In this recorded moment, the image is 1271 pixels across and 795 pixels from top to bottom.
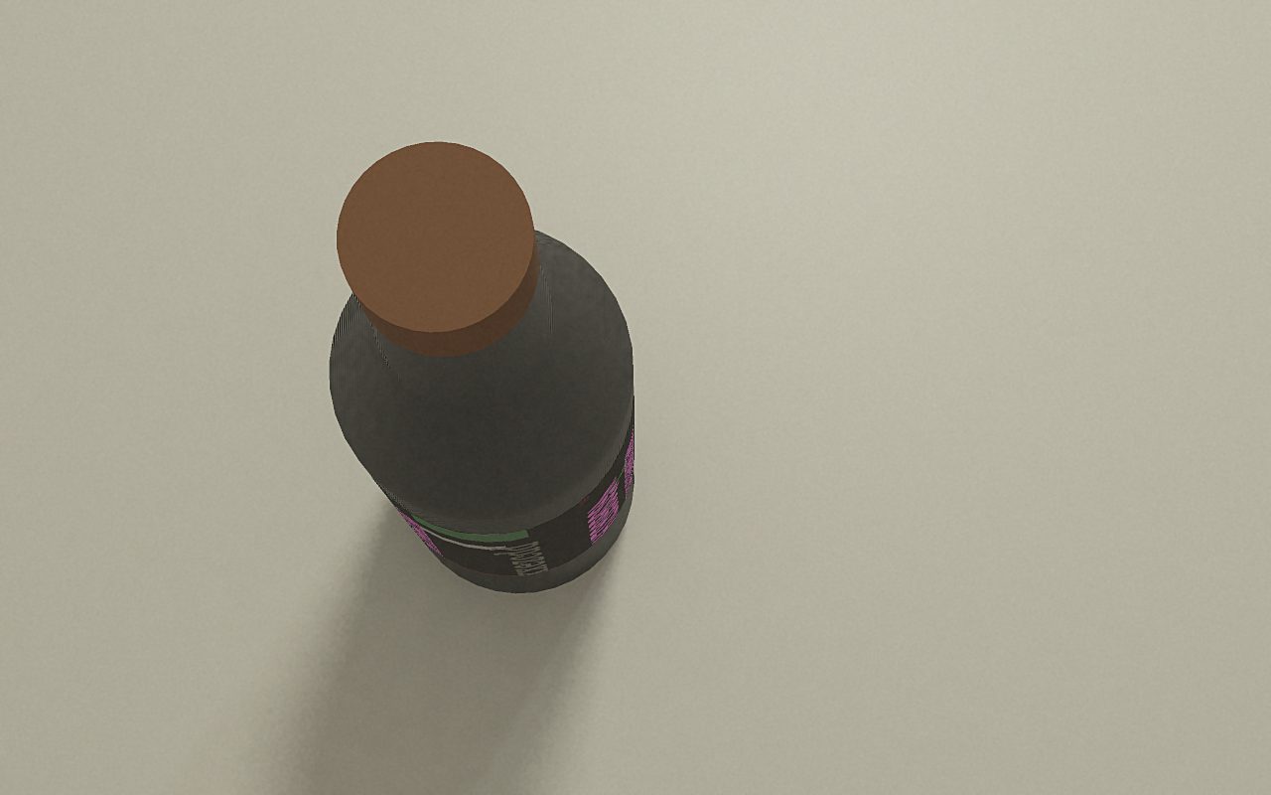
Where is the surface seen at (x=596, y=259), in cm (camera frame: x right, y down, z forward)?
(-1.1, -3.7, 54.5)

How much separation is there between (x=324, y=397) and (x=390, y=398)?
177mm

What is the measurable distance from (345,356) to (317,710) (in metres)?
0.166

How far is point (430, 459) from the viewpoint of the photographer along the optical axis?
14.74 inches

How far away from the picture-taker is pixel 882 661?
20.61 inches

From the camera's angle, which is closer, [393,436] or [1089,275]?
[393,436]

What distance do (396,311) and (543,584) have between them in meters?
0.219

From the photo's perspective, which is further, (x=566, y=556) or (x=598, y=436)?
(x=566, y=556)

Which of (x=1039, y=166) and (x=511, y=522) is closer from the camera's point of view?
(x=511, y=522)

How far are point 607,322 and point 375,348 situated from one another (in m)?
0.049

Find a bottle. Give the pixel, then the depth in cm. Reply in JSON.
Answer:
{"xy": [482, 372], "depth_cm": 33.5}

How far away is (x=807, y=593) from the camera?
1.729ft

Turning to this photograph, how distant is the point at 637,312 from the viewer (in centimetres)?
54.2

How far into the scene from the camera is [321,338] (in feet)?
1.774

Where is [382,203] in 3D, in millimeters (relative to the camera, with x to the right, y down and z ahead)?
(-38, -30, 308)

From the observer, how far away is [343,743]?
1.704 ft

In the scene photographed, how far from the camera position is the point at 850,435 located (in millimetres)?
535

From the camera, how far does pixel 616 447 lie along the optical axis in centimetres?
40.6
